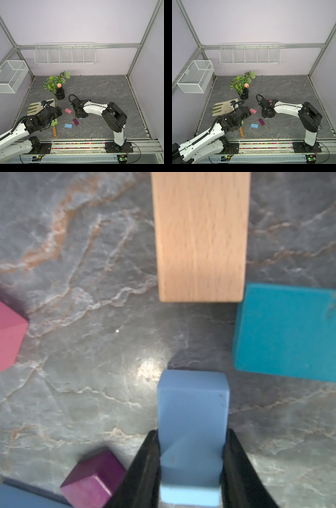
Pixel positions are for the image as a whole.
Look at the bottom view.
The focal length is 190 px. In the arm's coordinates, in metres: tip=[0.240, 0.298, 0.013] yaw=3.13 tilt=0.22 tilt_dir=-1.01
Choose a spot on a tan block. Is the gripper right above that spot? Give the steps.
Tan block: pixel (200, 235)
Going straight down, the gripper lands at: (188, 444)
Gap right in the image ~ 0.004 m
Gap up in the image ~ 0.087 m
Image right, in the arm's axes = (cos(yaw), sin(yaw)) = (cos(3.13), sin(3.13)) = (-1.000, 0.012)
Image up, in the arm's axes = (-sin(yaw), cos(yaw)) = (-0.012, -1.000)
Move = gap right * image right + gap up * image up = 0.004 * (-1.000, 0.012) + 0.087 * (-0.012, -1.000) = (-0.005, -0.087) m
Target = tip + move = (0.240, 0.298) + (-0.005, -0.087) = (0.235, 0.211) m
Length of the move = sqrt((-0.005)**2 + (-0.087)**2) = 0.087 m
Lined up (within 0.02 m)? 0.087 >= 0.02, so no
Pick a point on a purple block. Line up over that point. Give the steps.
Purple block: pixel (92, 480)
Going straight down, the gripper lands at: (188, 444)
Gap right in the image ~ -0.050 m
Gap up in the image ~ -0.021 m
Image right, in the arm's axes = (cos(yaw), sin(yaw)) = (cos(3.13), sin(3.13)) = (-1.000, 0.012)
Image up, in the arm's axes = (-sin(yaw), cos(yaw)) = (-0.012, -1.000)
Move = gap right * image right + gap up * image up = -0.050 * (-1.000, 0.012) + (-0.021) * (-0.012, -1.000) = (0.050, 0.020) m
Target = tip + move = (0.240, 0.298) + (0.050, 0.020) = (0.290, 0.318) m
Length of the move = sqrt(0.050**2 + 0.020**2) = 0.054 m
Lined up to begin with (within 0.02 m)? 0.054 >= 0.02, so no
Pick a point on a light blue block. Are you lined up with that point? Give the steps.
Light blue block: pixel (192, 404)
Going straight down, the gripper lands at: (188, 444)
Gap right in the image ~ 0.003 m
Gap up in the image ~ 0.028 m
Image right, in the arm's axes = (cos(yaw), sin(yaw)) = (cos(3.13), sin(3.13)) = (-1.000, 0.012)
Image up, in the arm's axes = (-sin(yaw), cos(yaw)) = (-0.012, -1.000)
Move = gap right * image right + gap up * image up = 0.003 * (-1.000, 0.012) + 0.028 * (-0.012, -1.000) = (-0.003, -0.028) m
Target = tip + move = (0.240, 0.298) + (-0.003, -0.028) = (0.237, 0.270) m
Length of the move = sqrt((-0.003)**2 + (-0.028)**2) = 0.028 m
Lined up (within 0.02 m)? 0.028 >= 0.02, so no
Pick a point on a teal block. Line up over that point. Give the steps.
Teal block: pixel (331, 334)
Going straight down, the gripper lands at: (188, 444)
Gap right in the image ~ 0.049 m
Gap up in the image ~ 0.058 m
Image right, in the arm's axes = (cos(yaw), sin(yaw)) = (cos(3.13), sin(3.13)) = (-1.000, 0.012)
Image up, in the arm's axes = (-sin(yaw), cos(yaw)) = (-0.012, -1.000)
Move = gap right * image right + gap up * image up = 0.049 * (-1.000, 0.012) + 0.058 * (-0.012, -1.000) = (-0.050, -0.057) m
Target = tip + move = (0.240, 0.298) + (-0.050, -0.057) = (0.190, 0.241) m
Length of the move = sqrt((-0.050)**2 + (-0.057)**2) = 0.076 m
Lined up to begin with (within 0.02 m)? 0.076 >= 0.02, so no
